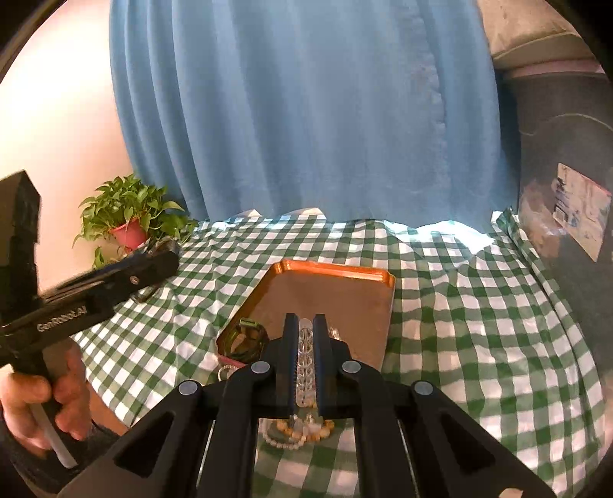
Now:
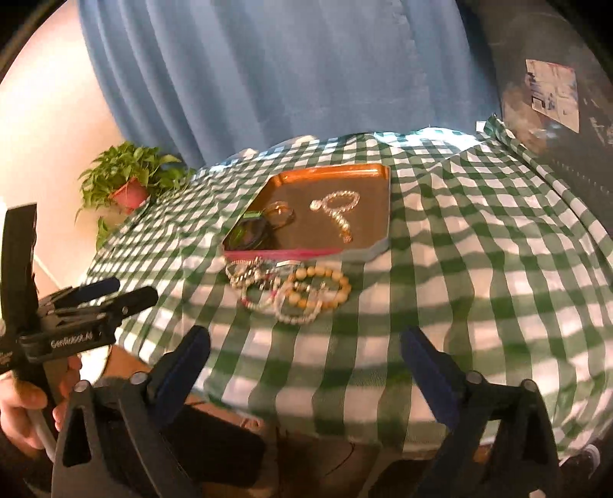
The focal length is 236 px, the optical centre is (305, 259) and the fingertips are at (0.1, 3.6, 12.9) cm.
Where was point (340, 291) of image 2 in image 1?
[324, 427]
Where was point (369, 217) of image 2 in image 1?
[365, 341]
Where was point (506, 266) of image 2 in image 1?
[483, 412]
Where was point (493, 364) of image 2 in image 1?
out of view
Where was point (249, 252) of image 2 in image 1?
[242, 363]
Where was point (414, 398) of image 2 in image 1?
out of view
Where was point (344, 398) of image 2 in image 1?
out of view
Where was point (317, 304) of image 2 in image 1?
[302, 437]
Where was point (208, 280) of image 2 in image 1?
[200, 377]
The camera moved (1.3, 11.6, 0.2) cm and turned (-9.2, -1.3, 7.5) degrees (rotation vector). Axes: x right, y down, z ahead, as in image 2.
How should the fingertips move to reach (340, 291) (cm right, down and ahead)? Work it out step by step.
Same point in image 1: (324, 427)
Lens distortion: too large to triangulate
Depth ≈ 24.1 cm
Right of the camera = (x - centre x) * depth / focal length = (340 - 305) * 24.1 / 236 = 3.6 cm
Down from the camera = (y - centre y) * depth / focal length = (291 - 259) * 24.1 / 236 = 3.3 cm
From the fingertips = (right, down, depth) - fingertips = (3.6, 3.3, 24.1) - (0.1, 3.6, 12.9) = (3.5, -0.3, 11.2) cm
Between the fingers? no
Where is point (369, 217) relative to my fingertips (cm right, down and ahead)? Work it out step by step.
Same point in image 1: (365, 341)
Lens distortion: too large to triangulate
Depth ≈ 32.8 cm
Right of the camera ≈ 9.2 cm
Down from the camera ≈ -6.0 cm
From the fingertips = (right, down, depth) - fingertips = (9.2, -6.0, 32.8) - (0.1, 3.6, 12.9) = (9.1, -9.6, 19.9) cm
Between the fingers? no
